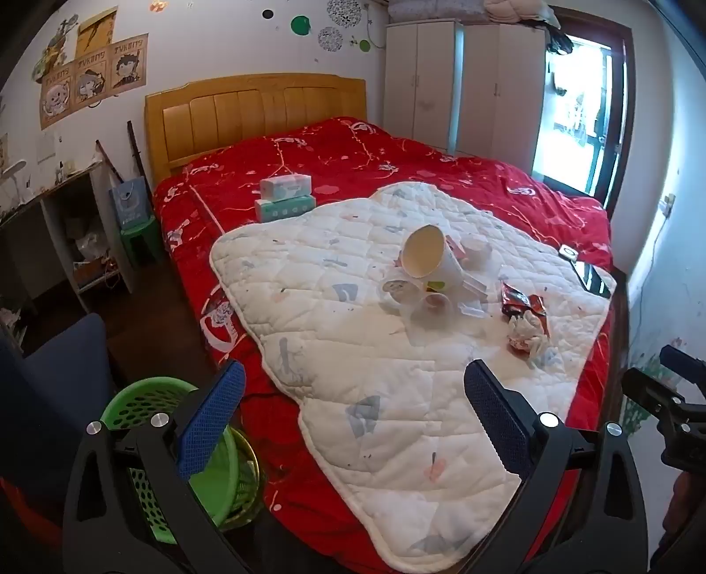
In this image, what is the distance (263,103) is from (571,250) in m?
1.941

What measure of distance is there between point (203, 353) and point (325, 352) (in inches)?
34.61

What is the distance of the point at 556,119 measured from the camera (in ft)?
5.261

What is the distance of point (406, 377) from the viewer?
29.4 centimetres

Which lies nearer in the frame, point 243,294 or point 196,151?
point 243,294

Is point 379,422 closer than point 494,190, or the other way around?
point 379,422

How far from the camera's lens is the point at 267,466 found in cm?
29.3

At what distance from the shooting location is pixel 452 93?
1.699m

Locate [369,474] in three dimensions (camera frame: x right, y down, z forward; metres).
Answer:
(0.014, 0.195, 0.230)

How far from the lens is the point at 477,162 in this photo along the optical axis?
1.371 meters

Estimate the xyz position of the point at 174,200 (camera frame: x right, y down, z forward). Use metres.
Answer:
(-0.849, -0.396, 1.026)

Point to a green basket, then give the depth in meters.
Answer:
(146,398), 0.322 meters

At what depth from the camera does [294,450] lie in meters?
0.274

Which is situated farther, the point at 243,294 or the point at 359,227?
the point at 359,227

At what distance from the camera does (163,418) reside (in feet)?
0.204

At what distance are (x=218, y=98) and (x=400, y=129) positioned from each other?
63.49 inches

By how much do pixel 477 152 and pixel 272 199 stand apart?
6.141ft

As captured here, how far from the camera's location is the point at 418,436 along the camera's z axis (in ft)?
0.805
